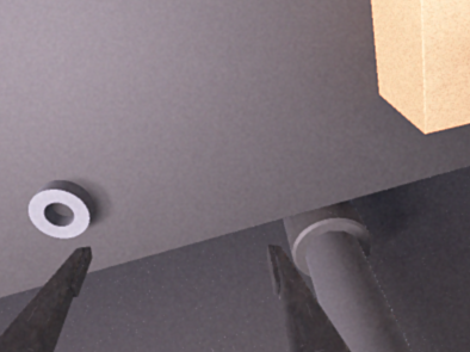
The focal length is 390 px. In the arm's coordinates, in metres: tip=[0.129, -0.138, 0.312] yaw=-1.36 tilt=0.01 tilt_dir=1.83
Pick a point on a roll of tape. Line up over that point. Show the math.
Roll of tape: at (56, 220)
Going straight down, the gripper lands at: (200, 64)
Gap right in the image ≈ -0.157 m
Gap up in the image ≈ -0.170 m
Image right, in the arm's axes = (cos(yaw), sin(yaw)) = (cos(-1.36), sin(-1.36)) = (0.209, -0.978)
Image up, in the arm's axes = (-sin(yaw), cos(yaw)) = (0.978, 0.209)
Move = gap right * image right + gap up * image up = -0.157 * (0.209, -0.978) + (-0.170) * (0.978, 0.209) = (-0.199, 0.118) m
New position = tip + move = (0.129, -0.138) + (-0.199, 0.118) = (-0.070, -0.020) m
Distance to move = sqrt((-0.199)^2 + 0.118^2) = 0.231 m
Lined up to begin with (within 0.02 m)? 0.231 >= 0.02, so no
